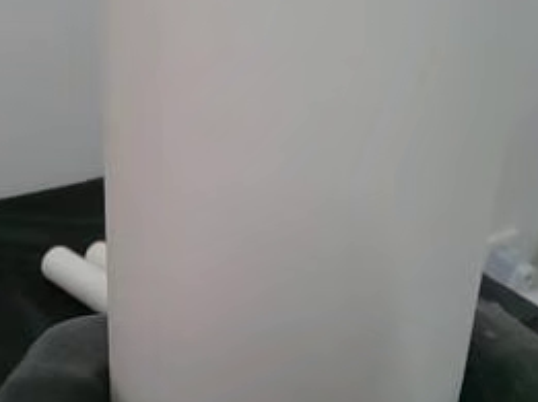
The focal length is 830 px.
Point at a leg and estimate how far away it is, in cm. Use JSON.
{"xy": [279, 260], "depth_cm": 6.2}
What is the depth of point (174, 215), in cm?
6.4
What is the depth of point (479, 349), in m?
0.074
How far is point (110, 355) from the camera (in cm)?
7.5
